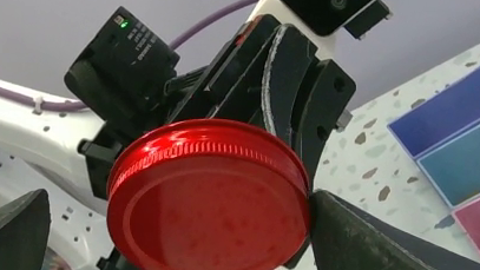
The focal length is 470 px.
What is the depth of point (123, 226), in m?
0.14
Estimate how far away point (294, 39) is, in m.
0.22
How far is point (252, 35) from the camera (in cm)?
22.9
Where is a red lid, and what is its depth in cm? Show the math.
Position in the image: (208, 209)
Edges: (109, 202), (307, 202)
Span in pixels = 307 - 109 = 198 px
Real span: about 5.7 cm
Depth = focal length * real span / span in pixels = 470 * 5.7 / 198 = 13.5 cm
